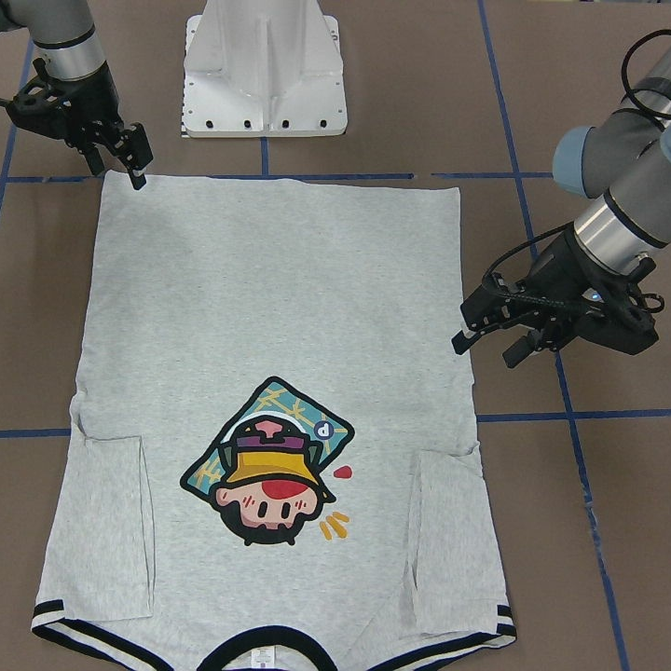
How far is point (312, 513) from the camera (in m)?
0.79
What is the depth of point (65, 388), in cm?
84.3
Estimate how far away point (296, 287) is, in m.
0.92
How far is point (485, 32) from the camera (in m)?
1.15
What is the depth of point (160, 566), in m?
0.75
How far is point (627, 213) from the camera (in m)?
0.57
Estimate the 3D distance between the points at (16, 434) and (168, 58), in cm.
67.1
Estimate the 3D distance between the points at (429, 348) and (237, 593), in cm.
40.1
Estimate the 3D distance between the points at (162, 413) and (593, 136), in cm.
60.5
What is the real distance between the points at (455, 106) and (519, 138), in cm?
11.8
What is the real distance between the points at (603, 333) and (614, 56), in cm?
80.6
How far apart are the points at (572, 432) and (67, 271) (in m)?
0.73
